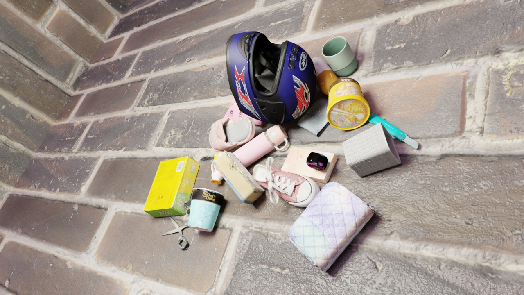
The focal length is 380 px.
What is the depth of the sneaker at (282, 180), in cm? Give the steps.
Edges: (253, 167), (312, 199)
Actual span across the line of sight ≈ 19.0 cm
Apparent span = √((312 - 253)² + (199 - 167)²) = 67 px
Distance from the camera = focal length × actual span / apparent span = 380 × 19.0 / 67 = 107.8 cm
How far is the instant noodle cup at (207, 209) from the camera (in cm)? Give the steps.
Edges: (209, 189), (198, 230)
Actual span across the line of sight ≈ 13.4 cm
Apparent span = √((209 - 198)² + (230 - 189)²) = 42 px
Distance from the camera = focal length × actual span / apparent span = 380 × 13.4 / 42 = 121.2 cm
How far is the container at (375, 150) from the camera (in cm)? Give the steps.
Edges: (345, 158), (394, 141)
Actual span across the line of sight ≈ 13.3 cm
Apparent span = √((394 - 345)² + (158 - 141)²) = 52 px
Distance from the camera = focal length × actual span / apparent span = 380 × 13.3 / 52 = 97.2 cm
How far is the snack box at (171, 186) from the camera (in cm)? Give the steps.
Edges: (182, 156), (163, 217)
Actual span across the line of sight ≈ 23.2 cm
Apparent span = √((182 - 163)² + (217 - 156)²) = 64 px
Distance from the camera = focal length × actual span / apparent span = 380 × 23.2 / 64 = 137.8 cm
